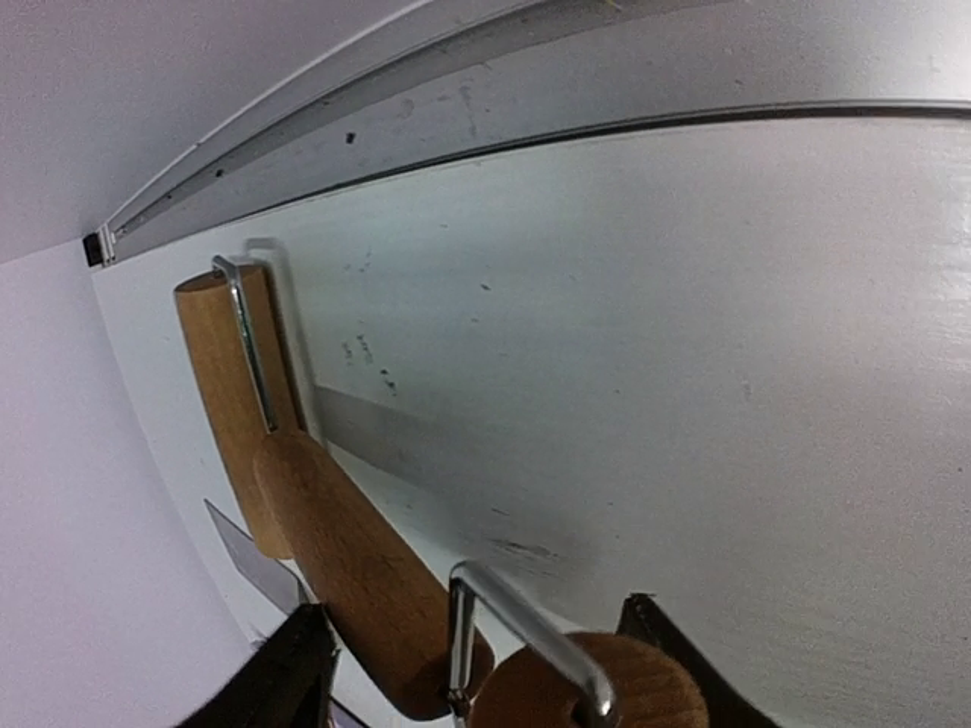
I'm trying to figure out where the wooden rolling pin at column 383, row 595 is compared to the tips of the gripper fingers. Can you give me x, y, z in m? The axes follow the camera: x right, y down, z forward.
[-0.017, -0.008, 0.000]
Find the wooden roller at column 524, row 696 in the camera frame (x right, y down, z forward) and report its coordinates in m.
[0.007, 0.045, 0.060]
